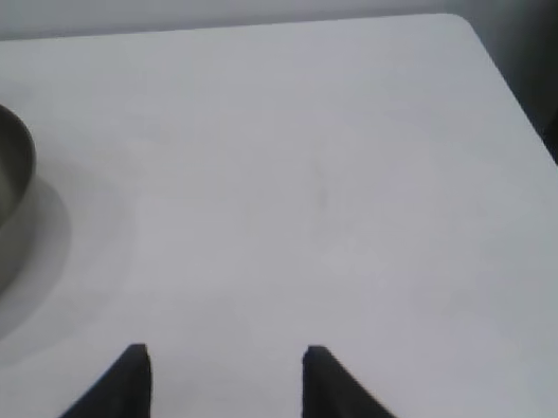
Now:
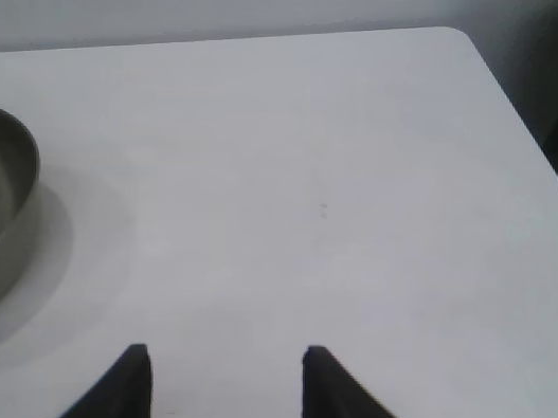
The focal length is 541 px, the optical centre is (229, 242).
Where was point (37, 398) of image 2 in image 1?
[36, 395]
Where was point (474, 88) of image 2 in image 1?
[475, 78]
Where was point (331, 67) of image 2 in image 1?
[331, 57]
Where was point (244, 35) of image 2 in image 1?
[242, 25]
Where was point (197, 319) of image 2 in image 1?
[196, 314]
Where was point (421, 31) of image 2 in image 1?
[422, 19]
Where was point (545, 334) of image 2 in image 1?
[546, 328]
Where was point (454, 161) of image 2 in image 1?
[455, 152]
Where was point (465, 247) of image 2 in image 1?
[466, 240]
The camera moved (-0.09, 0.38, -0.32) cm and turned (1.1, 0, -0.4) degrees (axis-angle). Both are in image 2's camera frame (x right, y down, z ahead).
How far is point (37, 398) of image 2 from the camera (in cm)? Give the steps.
Match in image 1: (36, 395)
Lens distortion: small
Corrected for the turn = (36, 395) rotated by (-1.1, 0, 0.4) degrees = (34, 405)
Shift in y = 405 - 398 = 7 px, too small to triangulate
Estimated depth ~ 36.0 cm
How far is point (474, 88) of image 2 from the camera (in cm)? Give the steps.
Match in image 1: (475, 78)
Lens distortion: small
Corrected for the turn = (475, 78) rotated by (-1.1, 0, 0.4) degrees = (475, 91)
Shift in y = 91 - 88 = 3 px, too small to triangulate
Estimated depth ~ 54.4 cm
